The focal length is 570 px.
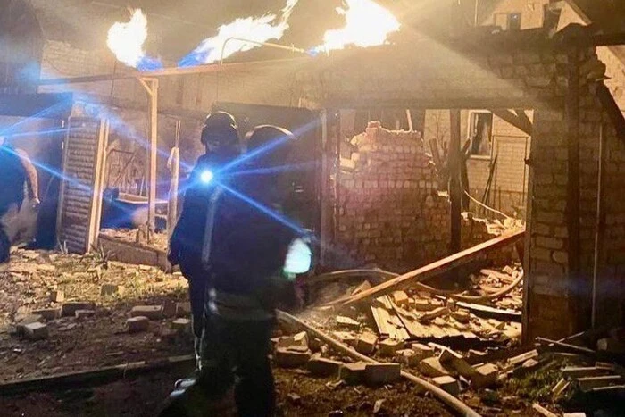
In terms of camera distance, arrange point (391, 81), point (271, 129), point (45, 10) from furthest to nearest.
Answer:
point (45, 10) > point (391, 81) > point (271, 129)

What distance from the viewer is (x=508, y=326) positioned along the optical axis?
24.0 ft

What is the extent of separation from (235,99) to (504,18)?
901 centimetres

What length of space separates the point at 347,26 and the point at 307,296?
12.2ft

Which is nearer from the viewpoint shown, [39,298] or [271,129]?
[271,129]

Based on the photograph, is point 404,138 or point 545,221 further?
point 404,138

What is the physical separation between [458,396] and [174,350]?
9.54ft

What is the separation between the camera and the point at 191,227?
4496 millimetres

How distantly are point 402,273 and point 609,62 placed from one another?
29.3ft

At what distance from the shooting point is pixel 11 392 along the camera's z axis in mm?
4730

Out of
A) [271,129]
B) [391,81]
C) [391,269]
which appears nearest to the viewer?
[271,129]

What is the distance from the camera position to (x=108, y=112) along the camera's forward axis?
14.2m

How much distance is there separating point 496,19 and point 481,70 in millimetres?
13279

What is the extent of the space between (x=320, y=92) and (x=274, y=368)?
12.9 feet

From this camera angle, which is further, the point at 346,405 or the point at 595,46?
the point at 595,46

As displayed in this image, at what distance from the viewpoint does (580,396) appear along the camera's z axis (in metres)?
4.77

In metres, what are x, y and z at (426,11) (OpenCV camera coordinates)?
(1.32, -2.30, 6.63)

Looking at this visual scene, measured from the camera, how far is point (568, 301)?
5.93m

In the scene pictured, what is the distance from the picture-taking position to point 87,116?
1159 cm

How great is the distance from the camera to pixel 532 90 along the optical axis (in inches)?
243

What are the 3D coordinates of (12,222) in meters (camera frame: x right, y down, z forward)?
(-5.84, 0.28, 11.11)

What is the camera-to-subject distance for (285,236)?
11.6 ft

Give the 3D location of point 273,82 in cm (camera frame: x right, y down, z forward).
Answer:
(-134, -435, 1972)
